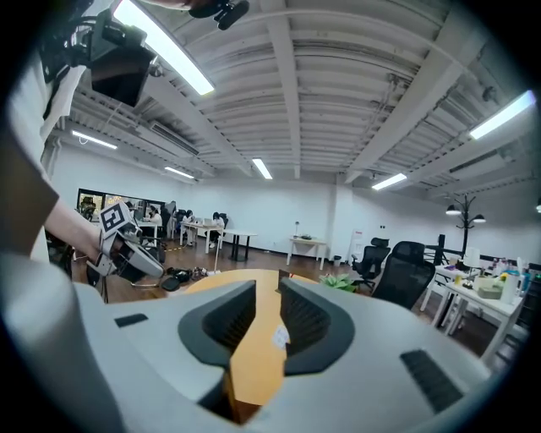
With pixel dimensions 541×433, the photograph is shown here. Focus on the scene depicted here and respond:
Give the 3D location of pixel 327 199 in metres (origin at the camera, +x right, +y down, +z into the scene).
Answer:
(2.003, -0.558, 4.098)

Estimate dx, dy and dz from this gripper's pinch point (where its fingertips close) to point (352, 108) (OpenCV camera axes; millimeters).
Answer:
(1326, -1731, 1319)

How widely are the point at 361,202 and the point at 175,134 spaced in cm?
577.5

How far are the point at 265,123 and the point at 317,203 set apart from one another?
9.783 feet

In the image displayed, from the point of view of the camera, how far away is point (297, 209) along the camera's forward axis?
4.309m

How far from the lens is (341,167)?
3.408 m

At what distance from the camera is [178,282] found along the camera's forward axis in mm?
1677

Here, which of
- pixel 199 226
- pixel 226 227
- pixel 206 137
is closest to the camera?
pixel 206 137

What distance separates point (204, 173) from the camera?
5.213 meters

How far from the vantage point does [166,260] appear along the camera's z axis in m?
2.450

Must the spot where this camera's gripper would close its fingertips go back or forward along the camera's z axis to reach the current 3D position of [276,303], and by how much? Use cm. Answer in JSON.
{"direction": "forward", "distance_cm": 54.0}

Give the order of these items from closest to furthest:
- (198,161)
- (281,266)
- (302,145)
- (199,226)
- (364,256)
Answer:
(364,256) → (302,145) → (281,266) → (199,226) → (198,161)

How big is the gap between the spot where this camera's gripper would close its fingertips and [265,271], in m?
1.095

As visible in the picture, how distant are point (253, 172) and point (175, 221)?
3.583 m

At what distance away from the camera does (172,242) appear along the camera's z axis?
3866mm

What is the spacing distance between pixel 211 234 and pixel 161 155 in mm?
3539

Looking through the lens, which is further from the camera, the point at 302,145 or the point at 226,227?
the point at 226,227

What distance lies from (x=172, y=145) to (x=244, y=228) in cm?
349.0

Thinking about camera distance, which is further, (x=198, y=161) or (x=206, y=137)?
(x=198, y=161)

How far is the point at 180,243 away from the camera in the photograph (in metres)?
3.758

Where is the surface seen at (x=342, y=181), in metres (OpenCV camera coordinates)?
(2.464, -1.138, 3.823)

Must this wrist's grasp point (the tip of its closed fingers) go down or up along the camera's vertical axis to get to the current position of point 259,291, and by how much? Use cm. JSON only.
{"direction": "down", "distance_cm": 44.5}

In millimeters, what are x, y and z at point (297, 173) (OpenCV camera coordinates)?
(894, -1322, 3868)

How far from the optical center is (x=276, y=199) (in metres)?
4.495

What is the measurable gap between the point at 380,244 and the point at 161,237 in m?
5.321

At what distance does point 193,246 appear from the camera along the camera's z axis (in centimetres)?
395.4

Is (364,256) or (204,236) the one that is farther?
(204,236)
